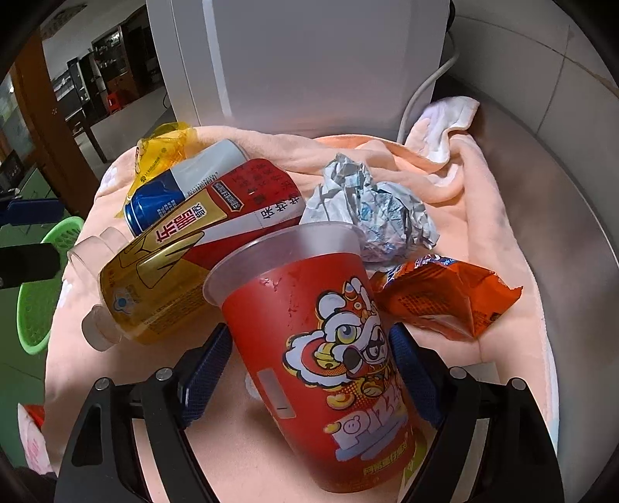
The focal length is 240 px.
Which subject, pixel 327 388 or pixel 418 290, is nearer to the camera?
pixel 327 388

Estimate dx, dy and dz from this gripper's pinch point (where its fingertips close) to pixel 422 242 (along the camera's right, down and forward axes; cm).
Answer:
(6.9, -5.0, 0.6)

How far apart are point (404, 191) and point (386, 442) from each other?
0.131 meters

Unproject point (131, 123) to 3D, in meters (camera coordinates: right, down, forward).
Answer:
(-2.529, -2.000, 2.230)

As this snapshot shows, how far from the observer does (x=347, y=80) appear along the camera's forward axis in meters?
0.184

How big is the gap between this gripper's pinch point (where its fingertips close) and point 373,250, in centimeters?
5.6

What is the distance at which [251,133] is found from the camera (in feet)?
0.652

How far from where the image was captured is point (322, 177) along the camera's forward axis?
20.0 centimetres

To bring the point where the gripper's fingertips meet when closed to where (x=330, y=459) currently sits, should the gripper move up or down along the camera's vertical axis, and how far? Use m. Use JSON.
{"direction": "down", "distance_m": 0.041}

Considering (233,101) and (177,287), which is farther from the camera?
(233,101)

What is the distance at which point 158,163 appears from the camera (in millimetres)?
178

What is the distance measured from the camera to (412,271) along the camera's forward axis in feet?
0.319

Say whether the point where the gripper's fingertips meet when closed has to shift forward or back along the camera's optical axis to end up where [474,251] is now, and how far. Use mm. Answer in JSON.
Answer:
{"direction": "forward", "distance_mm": 27}

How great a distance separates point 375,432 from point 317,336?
0.152ft

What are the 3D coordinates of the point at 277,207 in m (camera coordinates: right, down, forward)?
(-0.018, -0.032, 0.130)

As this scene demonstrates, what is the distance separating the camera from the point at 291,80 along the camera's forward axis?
0.596 feet

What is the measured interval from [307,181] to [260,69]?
0.413ft

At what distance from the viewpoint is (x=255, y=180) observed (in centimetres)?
13.5

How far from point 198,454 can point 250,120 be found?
29.9 centimetres

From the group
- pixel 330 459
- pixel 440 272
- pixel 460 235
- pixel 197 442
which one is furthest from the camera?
pixel 460 235

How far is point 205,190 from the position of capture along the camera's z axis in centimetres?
13.4

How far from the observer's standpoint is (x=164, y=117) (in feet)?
1.267

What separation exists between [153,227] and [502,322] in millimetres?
252

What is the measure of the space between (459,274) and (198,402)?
0.120 metres

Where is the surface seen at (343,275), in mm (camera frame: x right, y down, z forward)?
(13, 5, 92)

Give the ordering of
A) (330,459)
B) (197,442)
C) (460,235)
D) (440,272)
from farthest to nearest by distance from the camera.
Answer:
1. (460,235)
2. (197,442)
3. (440,272)
4. (330,459)

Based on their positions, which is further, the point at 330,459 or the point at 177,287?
the point at 177,287
